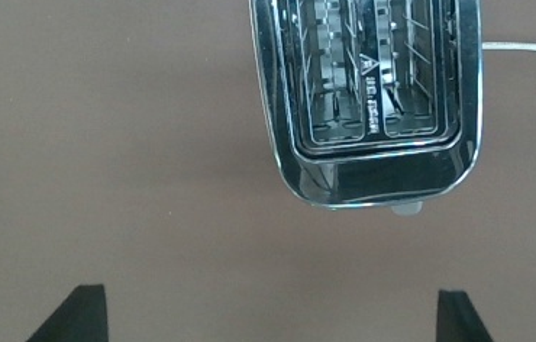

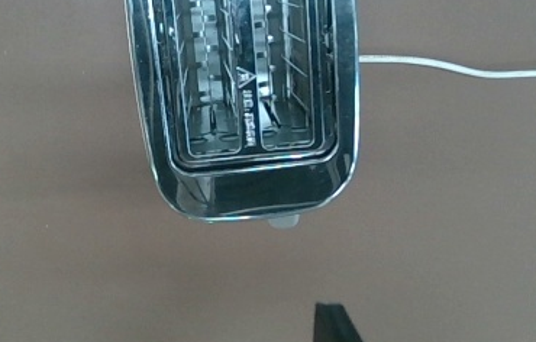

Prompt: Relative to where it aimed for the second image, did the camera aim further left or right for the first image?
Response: Left

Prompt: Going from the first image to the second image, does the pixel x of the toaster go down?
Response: Yes

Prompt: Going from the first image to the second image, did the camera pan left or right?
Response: Right

